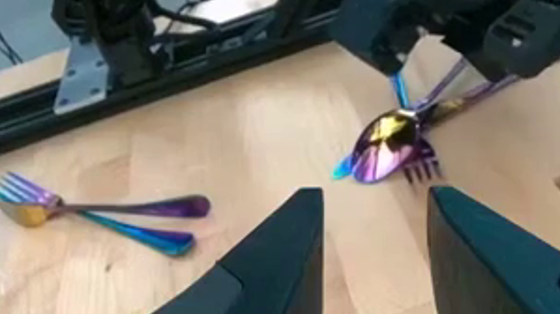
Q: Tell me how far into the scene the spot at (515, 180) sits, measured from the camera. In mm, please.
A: approximately 376 mm
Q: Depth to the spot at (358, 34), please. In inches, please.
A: approximately 13.9 in
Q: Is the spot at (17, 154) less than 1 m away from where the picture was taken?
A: yes
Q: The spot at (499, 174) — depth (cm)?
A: approximately 38.4 cm
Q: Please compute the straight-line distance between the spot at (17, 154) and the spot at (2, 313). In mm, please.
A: approximately 190 mm
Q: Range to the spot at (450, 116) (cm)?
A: approximately 44.0 cm
